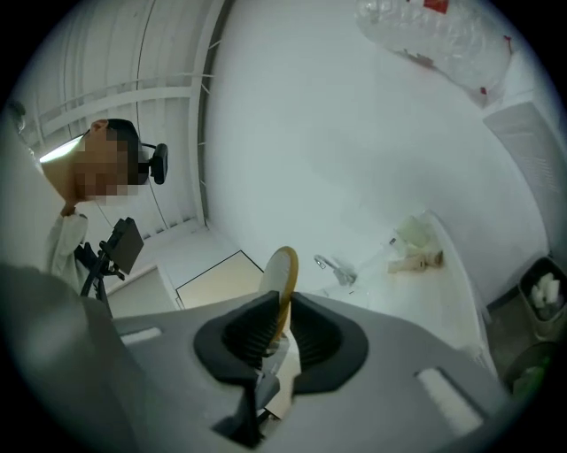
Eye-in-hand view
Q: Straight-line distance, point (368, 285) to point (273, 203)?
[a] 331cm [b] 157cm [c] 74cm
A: c
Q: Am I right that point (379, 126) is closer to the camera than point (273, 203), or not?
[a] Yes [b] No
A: a
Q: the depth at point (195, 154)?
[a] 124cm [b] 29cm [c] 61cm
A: a
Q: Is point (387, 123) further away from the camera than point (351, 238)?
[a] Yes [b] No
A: b
